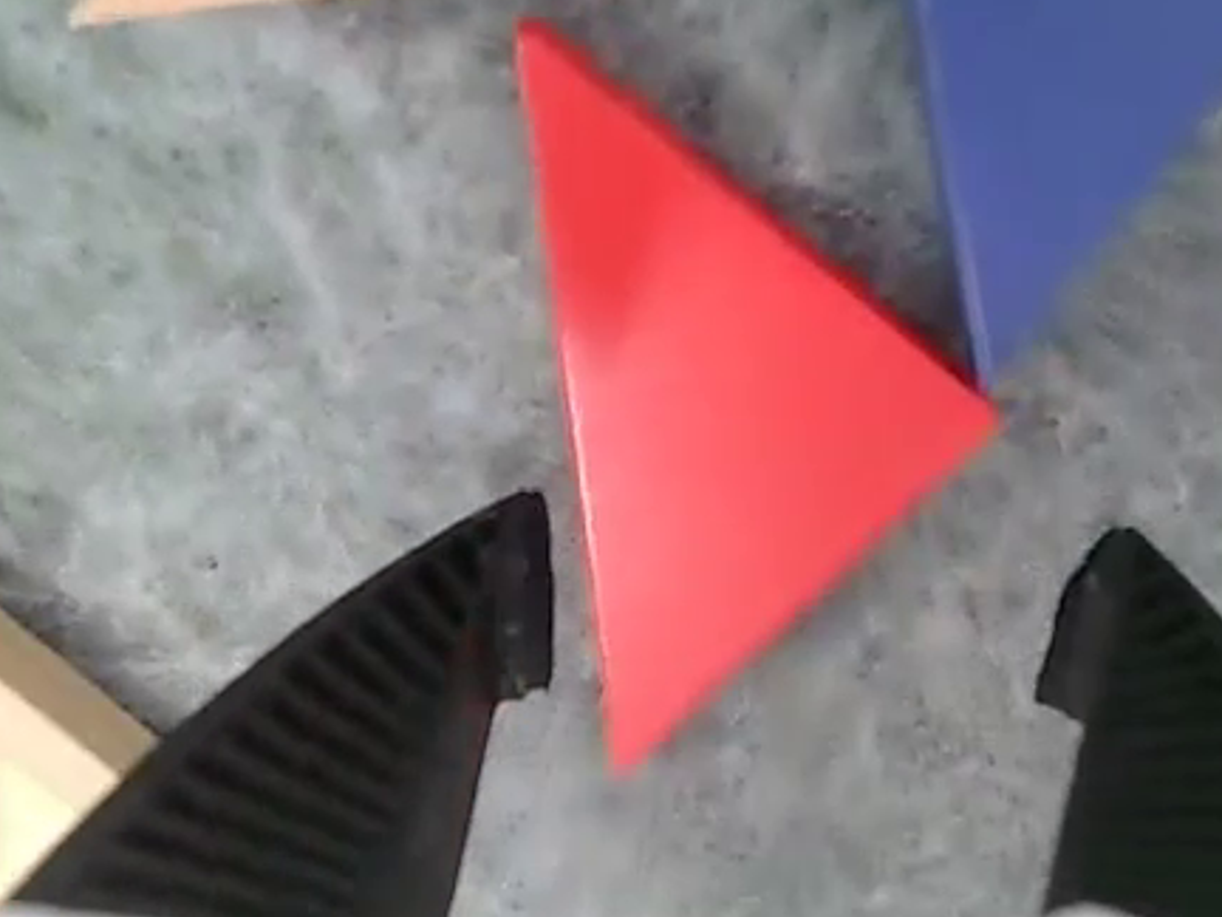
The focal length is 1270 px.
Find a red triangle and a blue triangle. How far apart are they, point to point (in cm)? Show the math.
Red triangle: pixel (711, 366), depth ~ 13.7 cm
Blue triangle: pixel (1104, 80), depth ~ 12.5 cm
Difference across the image ~ 4.7 cm
Depth difference = 13.7 - 12.5 = 1.2 cm
Straight-line distance = sqrt(difference across the image**2 + depth difference**2) = sqrt(4.7**2 + 1.2**2) = 4.9 cm
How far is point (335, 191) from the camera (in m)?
0.143
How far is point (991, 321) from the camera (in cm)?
13.5
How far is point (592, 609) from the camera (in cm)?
16.4
